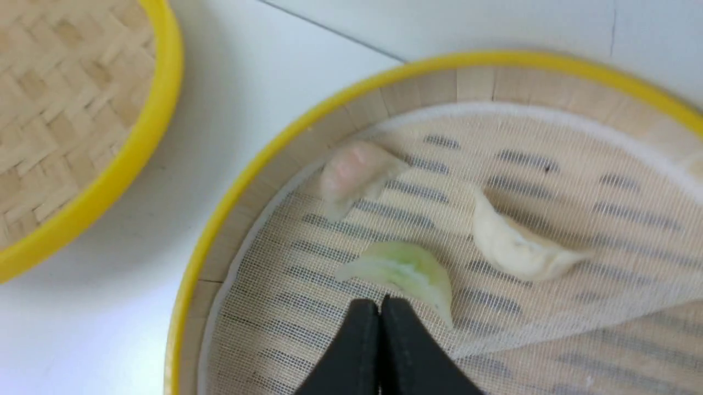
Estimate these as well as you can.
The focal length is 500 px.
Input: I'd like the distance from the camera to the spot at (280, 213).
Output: 24.6 cm
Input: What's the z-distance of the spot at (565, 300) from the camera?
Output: 21.7 cm
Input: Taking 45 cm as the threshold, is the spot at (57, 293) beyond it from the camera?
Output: no
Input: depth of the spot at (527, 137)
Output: 22.8 cm
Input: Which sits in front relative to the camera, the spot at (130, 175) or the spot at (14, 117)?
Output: the spot at (130, 175)
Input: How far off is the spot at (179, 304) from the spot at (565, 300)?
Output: 17.0 cm
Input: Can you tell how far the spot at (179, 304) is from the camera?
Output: 22.5 cm
